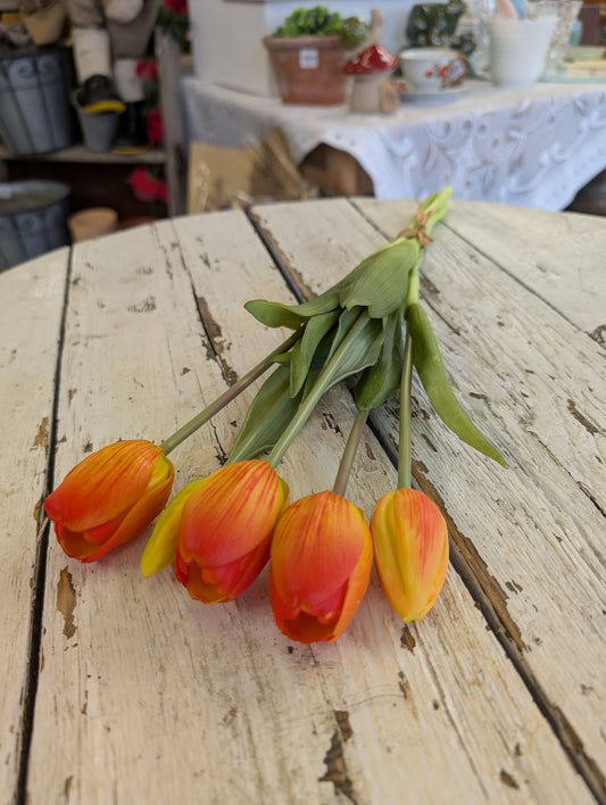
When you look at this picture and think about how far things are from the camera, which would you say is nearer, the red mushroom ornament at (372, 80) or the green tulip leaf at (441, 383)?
It's the green tulip leaf.
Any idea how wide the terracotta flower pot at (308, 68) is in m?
I'd say 0.15 meters.
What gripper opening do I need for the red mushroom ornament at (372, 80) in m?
Approximately 0.07 meters.
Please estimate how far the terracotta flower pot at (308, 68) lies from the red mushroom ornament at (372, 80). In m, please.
That's roughly 0.12 meters.
